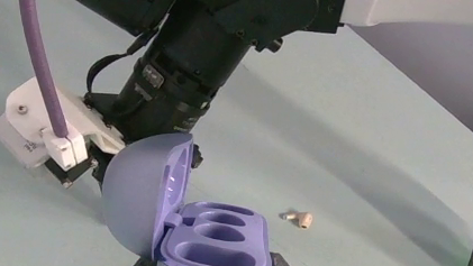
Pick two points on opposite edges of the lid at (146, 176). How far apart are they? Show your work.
True size ≈ 3.4 cm
Edges: (128, 248), (157, 136)
Size in the image = √((157 − 128)² + (248 − 136)²) = 116 px
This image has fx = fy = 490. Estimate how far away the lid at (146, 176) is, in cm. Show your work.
Distance from the camera = focal length × true size / size in the image = 490 × 3.4 / 116 = 14.4 cm
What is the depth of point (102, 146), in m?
0.294
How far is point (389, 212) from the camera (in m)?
0.599
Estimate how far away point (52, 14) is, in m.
0.536
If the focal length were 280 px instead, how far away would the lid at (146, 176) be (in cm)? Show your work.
Distance from the camera = focal length × true size / size in the image = 280 × 3.4 / 116 = 8.2 cm
